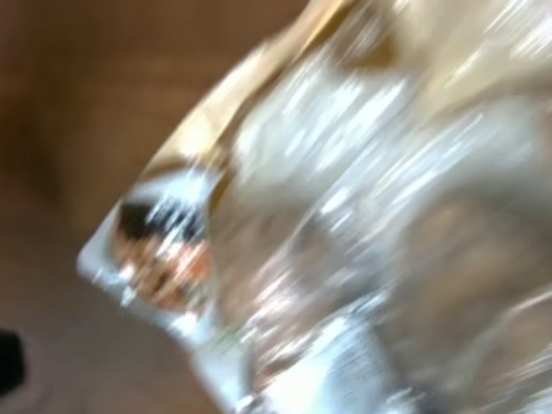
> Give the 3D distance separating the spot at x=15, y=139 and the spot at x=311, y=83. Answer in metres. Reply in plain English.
Just about 0.182 metres.
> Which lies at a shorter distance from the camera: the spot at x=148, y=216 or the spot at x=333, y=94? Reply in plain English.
That's the spot at x=333, y=94.
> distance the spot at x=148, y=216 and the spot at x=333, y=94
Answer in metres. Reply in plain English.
Roughly 0.071 metres in a straight line.
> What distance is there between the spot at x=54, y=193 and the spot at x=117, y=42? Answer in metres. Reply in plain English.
That's roughly 0.081 metres.
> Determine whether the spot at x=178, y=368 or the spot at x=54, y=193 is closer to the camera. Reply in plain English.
The spot at x=178, y=368.
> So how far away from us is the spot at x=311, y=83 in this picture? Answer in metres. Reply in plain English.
Somewhere near 0.160 metres.
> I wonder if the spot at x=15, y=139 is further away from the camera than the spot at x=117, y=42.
Yep.
